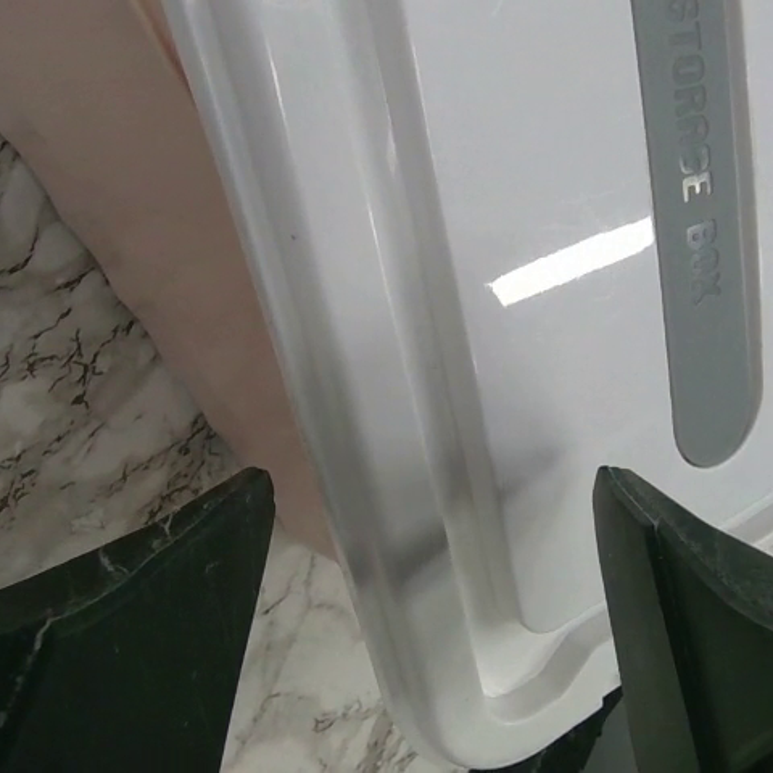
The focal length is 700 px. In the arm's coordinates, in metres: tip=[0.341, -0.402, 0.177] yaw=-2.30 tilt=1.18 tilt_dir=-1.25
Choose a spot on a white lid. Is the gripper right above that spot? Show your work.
White lid: pixel (432, 152)
Where the gripper would land: (436, 483)
Gap right in the image ~ -0.022 m
Gap up in the image ~ 0.061 m
Image right, in the arm's axes = (cos(yaw), sin(yaw)) = (cos(-2.30), sin(-2.30)) = (-0.666, -0.746)
Image up, in the arm's axes = (-sin(yaw), cos(yaw)) = (0.746, -0.666)
Move = gap right * image right + gap up * image up = -0.022 * (-0.666, -0.746) + 0.061 * (0.746, -0.666) = (0.060, -0.024) m
New position = tip + move = (0.341, -0.402) + (0.060, -0.024) = (0.401, -0.426) m
Distance to move = sqrt(0.060**2 + (-0.024)**2) = 0.065 m
Lined up (within 0.02 m)? 0.065 >= 0.02, so no
